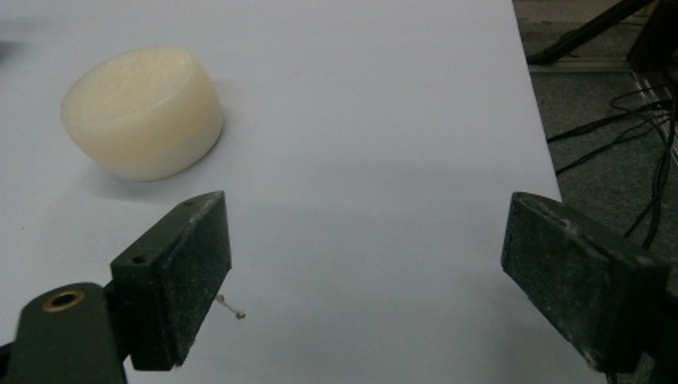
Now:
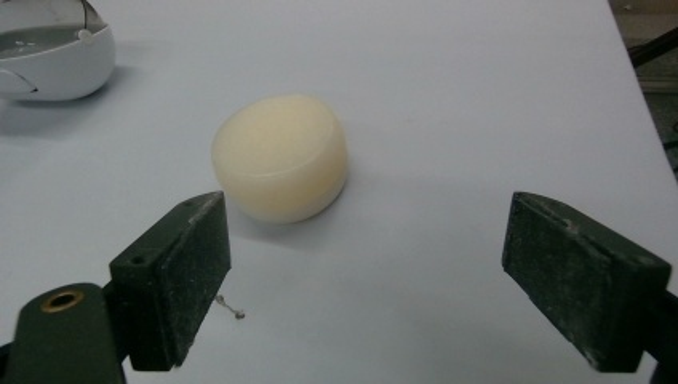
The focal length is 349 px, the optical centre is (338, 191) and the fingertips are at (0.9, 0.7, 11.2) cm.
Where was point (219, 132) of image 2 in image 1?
[74, 86]
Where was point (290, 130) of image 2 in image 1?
[145, 79]
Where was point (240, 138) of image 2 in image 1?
[92, 90]
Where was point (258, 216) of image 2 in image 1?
[118, 172]
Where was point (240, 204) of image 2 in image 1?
[98, 159]
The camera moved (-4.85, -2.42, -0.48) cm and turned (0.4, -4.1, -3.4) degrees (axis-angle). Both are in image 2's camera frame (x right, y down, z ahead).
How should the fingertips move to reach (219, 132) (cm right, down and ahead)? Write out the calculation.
In image 1: (74, 86)
Lens distortion: small
Corrected for the turn = (74, 86) rotated by (-0.4, 4.1, 3.4) degrees = (118, 80)
Shift in x = 118 - 219 = -101 px
Pixels from centre = 118 - 338 = -220 px
Depth = (focal length * move right - pixels from centre * move ahead) / shift = (349 * (-4.85) - (-220) * (-0.48)) / (-101) = (-1692.65 - 105.6) / (-101) = -1798.25 / (-101) = 17.8 cm
Right of the camera = (x - centre x) * depth / focal length = (219 - 338) * 17.8 / 349 = -6.1 cm
Down from the camera = (y - centre y) * depth / focal length = (132 - 191) * 17.8 / 349 = -3.0 cm
From the fingertips = (right, down, depth) - fingertips = (-6.1, -3.0, 17.8) - (0.9, 0.7, 11.2) = (-7.0, -3.7, 6.6) cm
Is that point where the fingertips would close? no
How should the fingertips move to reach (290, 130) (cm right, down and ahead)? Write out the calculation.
In image 1: (145, 79)
Lens distortion: small
Corrected for the turn = (145, 79) rotated by (-0.4, 4.1, 3.4) degrees = (183, 75)
Shift in x = 183 - 290 = -107 px
Pixels from centre = 183 - 338 = -155 px
Depth = (focal length * move right - pixels from centre * move ahead) / shift = (349 * (-4.85) - (-155) * (-0.48)) / (-107) = (-1692.65 - 74.4) / (-107) = -1767.05 / (-107) = 16.5 cm
Right of the camera = (x - centre x) * depth / focal length = (290 - 338) * 16.5 / 349 = -2.3 cm
Down from the camera = (y - centre y) * depth / focal length = (130 - 191) * 16.5 / 349 = -2.9 cm
From the fingertips = (right, down, depth) - fingertips = (-2.3, -2.9, 16.5) - (0.9, 0.7, 11.2) = (-3.2, -3.6, 5.3) cm
Is that point where the fingertips would close? no
